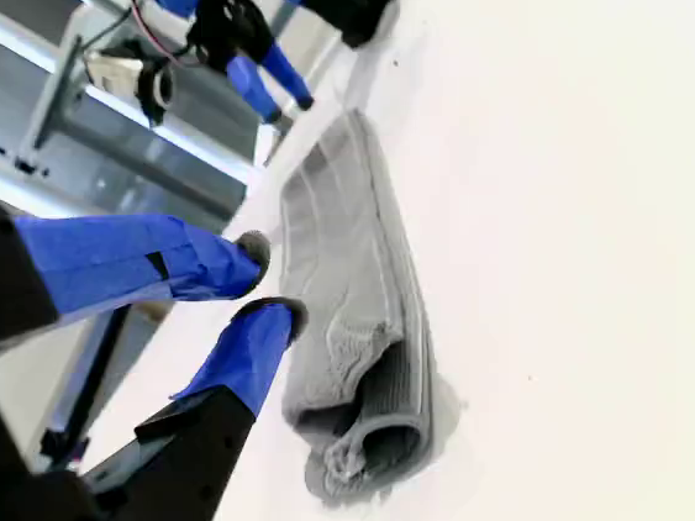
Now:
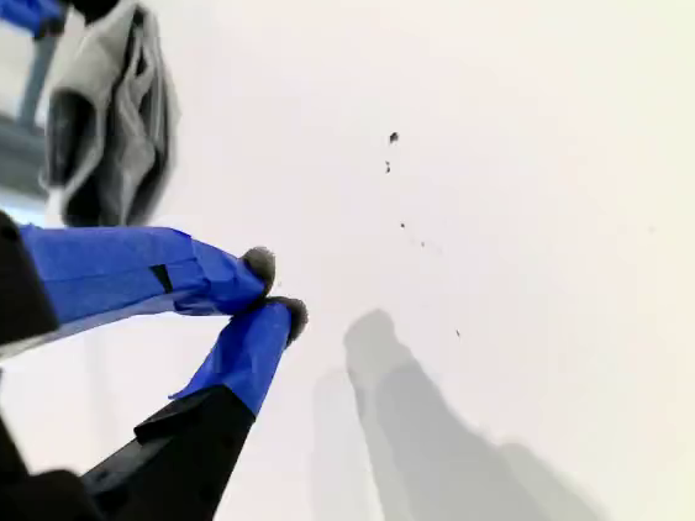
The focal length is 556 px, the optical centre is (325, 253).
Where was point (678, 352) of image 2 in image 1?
out of view
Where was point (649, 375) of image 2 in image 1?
out of view
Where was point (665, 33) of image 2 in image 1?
out of view
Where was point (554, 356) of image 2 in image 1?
out of view
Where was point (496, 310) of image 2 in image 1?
out of view
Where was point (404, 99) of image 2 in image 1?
out of view
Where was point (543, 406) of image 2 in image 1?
out of view
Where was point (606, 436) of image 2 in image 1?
out of view
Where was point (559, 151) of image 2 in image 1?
out of view
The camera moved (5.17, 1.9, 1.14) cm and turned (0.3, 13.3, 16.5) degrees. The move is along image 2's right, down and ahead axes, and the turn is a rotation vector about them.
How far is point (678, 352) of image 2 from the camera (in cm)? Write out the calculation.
Match in image 1: out of view, so can't triangulate
Estimated depth ≈ 10.0 cm
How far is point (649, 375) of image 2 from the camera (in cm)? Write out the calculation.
Match in image 1: out of view, so can't triangulate
Estimated depth ≈ 10.3 cm
